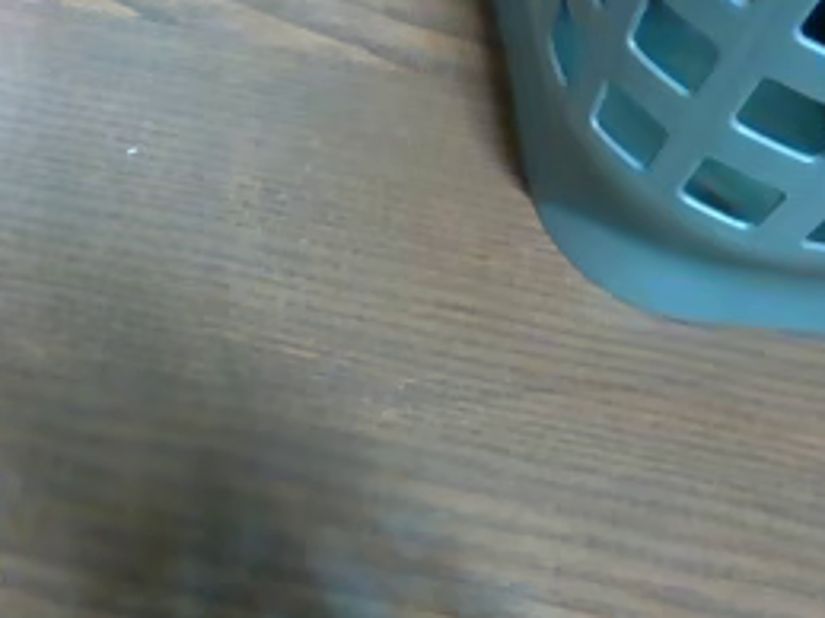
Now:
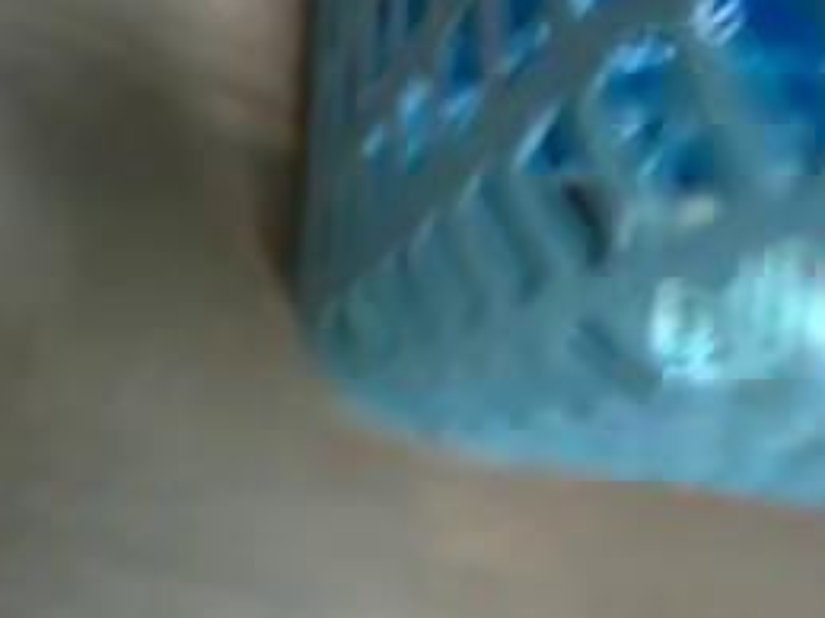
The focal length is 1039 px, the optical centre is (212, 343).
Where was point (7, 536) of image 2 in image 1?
[234, 447]
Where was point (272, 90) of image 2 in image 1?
[453, 20]
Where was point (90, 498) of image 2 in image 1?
[330, 403]
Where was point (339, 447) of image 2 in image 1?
[620, 345]
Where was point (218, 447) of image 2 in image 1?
[473, 347]
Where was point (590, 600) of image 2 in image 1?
out of view
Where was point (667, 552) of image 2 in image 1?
out of view
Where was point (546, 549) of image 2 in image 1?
out of view
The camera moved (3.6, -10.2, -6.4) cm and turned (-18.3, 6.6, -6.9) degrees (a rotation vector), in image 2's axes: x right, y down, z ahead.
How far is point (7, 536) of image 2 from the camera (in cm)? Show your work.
Match in image 1: (234, 447)
Lens distortion: small
Corrected for the turn = (234, 447) rotated by (18.3, -6.6, 6.9) degrees = (120, 106)
Parallax in y = 106 - 536 = -430 px
Pixels from centre = 106 - 343 = -237 px
Depth = (focal length * move down - pixels from centre * move ahead) / parallax = (1039 * (-10.2) - (-237) * (-6.4)) / (-430) = (-10597.8 - 1516.8) / (-430) = -12114.6 / (-430) = 28.2 cm
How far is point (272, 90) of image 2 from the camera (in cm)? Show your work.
Match in image 1: (453, 20)
Lens distortion: small
Corrected for the turn = (453, 20) rotated by (18.3, -6.6, 6.9) degrees = (422, -354)
Parallax in y = -354 - 90 = -444 px
Pixels from centre = -354 - 343 = -697 px
Depth = (focal length * move down - pixels from centre * move ahead) / parallax = (1039 * (-10.2) - (-697) * (-6.4)) / (-444) = (-10597.8 - 4460.8) / (-444) = -15058.6 / (-444) = 33.9 cm
